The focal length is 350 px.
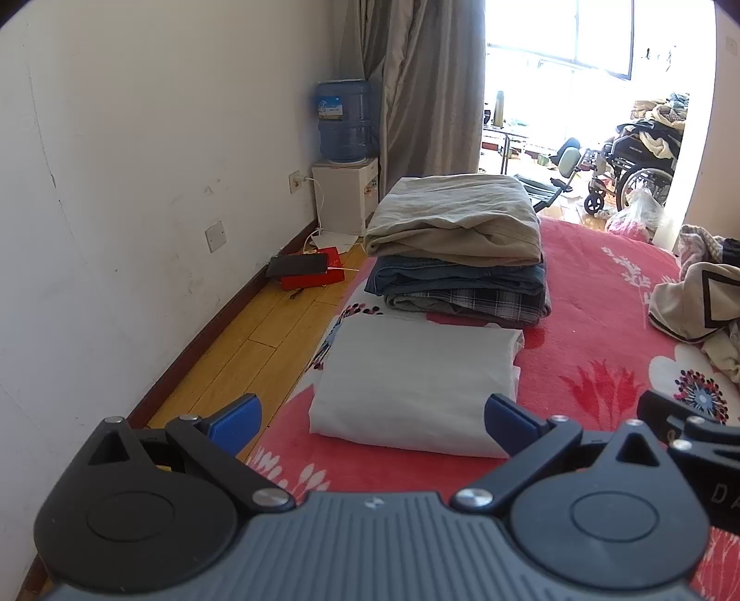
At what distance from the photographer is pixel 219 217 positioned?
1067mm

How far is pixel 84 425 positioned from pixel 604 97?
12.981 ft

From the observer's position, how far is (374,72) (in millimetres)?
1308

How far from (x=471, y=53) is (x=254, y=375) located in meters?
1.59

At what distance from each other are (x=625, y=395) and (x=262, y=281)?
131.1 centimetres

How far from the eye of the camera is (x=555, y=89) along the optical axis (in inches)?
89.50

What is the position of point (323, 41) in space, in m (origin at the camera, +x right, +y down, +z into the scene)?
(-0.235, -1.330, 1.255)

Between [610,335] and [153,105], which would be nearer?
[610,335]

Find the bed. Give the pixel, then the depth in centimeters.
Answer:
(592, 333), 47.1 centimeters

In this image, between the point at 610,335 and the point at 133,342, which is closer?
the point at 610,335

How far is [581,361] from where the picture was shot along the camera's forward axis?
428 mm

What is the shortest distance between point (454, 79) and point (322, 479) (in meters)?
1.63

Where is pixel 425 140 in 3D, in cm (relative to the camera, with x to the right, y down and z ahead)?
(26.2, -86.8, 152.3)

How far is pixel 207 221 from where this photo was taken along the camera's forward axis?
3.347 feet

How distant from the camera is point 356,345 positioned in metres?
0.41

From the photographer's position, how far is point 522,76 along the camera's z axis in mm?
2313

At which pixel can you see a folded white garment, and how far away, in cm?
(412, 384), 36.4 cm

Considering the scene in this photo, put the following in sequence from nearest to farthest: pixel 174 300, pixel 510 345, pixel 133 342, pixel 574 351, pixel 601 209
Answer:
pixel 510 345 → pixel 574 351 → pixel 133 342 → pixel 174 300 → pixel 601 209

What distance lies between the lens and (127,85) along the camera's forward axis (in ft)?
1.81
